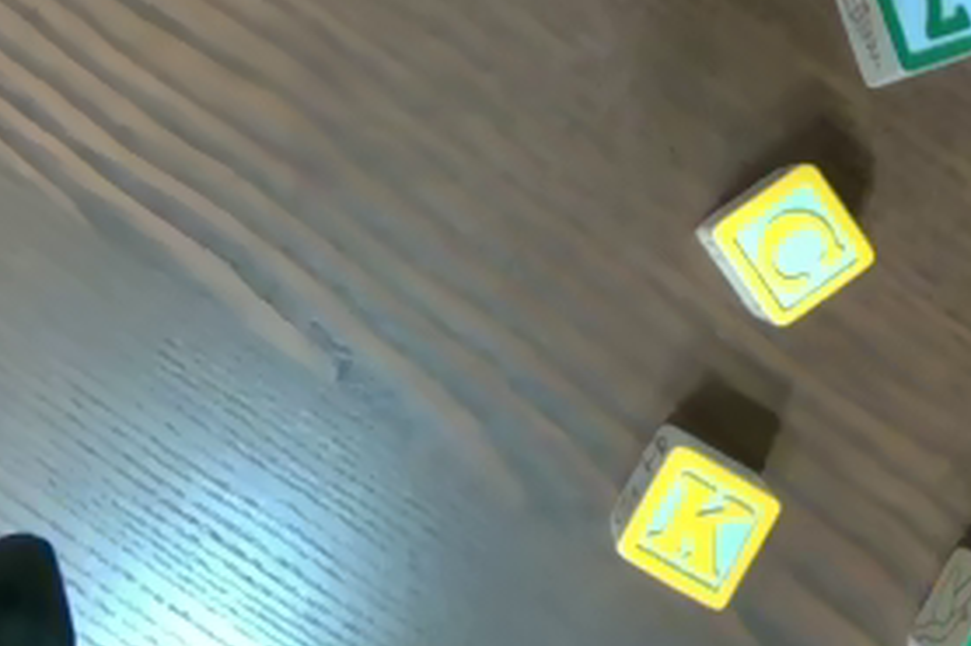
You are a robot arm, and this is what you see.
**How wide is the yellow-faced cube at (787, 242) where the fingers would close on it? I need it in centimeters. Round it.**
3

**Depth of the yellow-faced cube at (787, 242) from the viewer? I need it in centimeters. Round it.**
27

